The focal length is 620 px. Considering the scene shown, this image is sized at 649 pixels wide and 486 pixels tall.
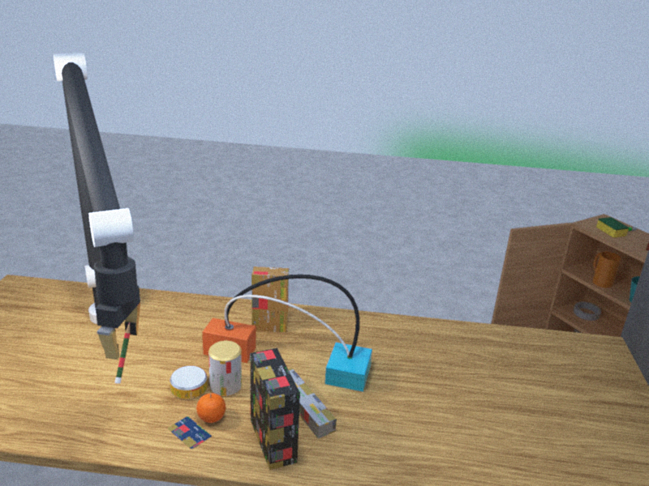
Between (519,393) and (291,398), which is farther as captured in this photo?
(519,393)

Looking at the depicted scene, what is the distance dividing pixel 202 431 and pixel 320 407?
0.259 meters

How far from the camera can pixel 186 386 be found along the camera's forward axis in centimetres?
141.2

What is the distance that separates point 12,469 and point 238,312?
1293mm

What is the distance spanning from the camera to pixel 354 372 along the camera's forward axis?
1.459 m

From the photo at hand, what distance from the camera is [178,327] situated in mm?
1673

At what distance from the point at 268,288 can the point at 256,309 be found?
0.236ft

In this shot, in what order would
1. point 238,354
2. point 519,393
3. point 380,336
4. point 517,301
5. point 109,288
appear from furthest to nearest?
point 517,301, point 380,336, point 519,393, point 238,354, point 109,288

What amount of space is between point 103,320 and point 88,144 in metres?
0.350

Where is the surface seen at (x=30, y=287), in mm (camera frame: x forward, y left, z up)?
(1813, 859, -131)

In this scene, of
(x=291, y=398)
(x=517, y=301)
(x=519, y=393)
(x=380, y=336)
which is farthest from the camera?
(x=517, y=301)

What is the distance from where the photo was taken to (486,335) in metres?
1.710

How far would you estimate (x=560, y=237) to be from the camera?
2303 mm

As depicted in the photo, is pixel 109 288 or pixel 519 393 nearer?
pixel 109 288

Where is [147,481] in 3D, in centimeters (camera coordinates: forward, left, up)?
(232.9, 66.5, -89.6)

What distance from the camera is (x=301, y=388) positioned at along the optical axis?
142.3 centimetres

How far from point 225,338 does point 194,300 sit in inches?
11.89

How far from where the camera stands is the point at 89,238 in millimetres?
1575

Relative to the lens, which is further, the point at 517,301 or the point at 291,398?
the point at 517,301

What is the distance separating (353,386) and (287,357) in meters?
0.200

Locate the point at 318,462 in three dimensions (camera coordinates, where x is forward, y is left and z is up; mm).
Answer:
(1277, 13, -453)

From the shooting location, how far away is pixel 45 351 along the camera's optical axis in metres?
1.554

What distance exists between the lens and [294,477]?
4.068 ft
